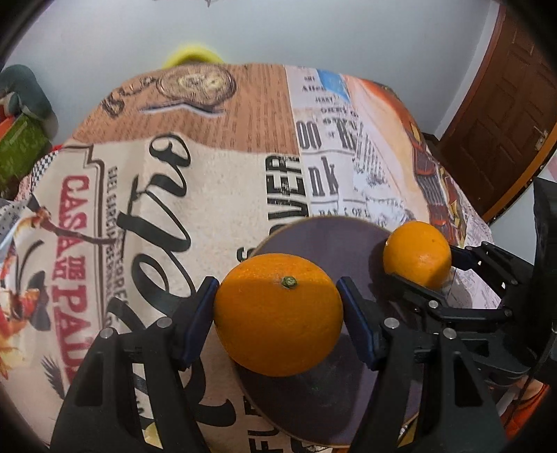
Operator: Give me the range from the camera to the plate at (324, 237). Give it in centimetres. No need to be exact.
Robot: 18 centimetres
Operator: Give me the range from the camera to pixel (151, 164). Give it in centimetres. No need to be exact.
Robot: 18 centimetres
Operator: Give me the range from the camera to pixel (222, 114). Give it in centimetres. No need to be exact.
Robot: 26 centimetres
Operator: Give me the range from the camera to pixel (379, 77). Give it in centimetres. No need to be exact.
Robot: 104 centimetres
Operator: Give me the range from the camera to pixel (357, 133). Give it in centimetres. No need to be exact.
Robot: 28 centimetres
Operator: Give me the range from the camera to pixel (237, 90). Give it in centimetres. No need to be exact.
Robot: 29 centimetres
